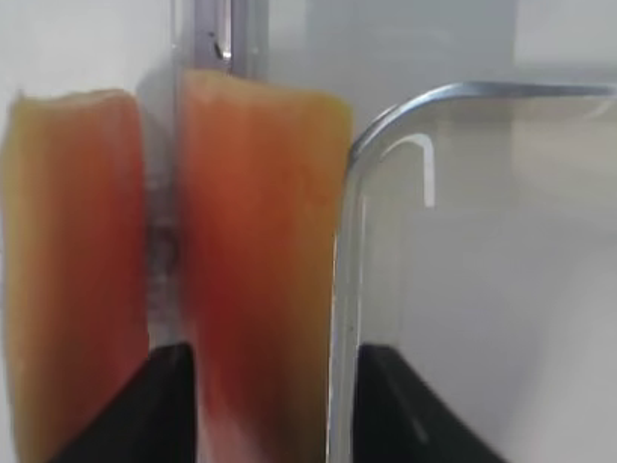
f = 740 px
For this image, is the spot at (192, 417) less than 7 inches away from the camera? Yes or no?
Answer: yes
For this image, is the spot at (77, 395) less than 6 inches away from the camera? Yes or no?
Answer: yes
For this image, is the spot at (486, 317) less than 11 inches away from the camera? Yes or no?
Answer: yes
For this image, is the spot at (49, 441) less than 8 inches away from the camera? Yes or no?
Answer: yes
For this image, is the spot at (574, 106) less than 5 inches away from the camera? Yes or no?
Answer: no
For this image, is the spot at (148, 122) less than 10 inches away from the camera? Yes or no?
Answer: yes
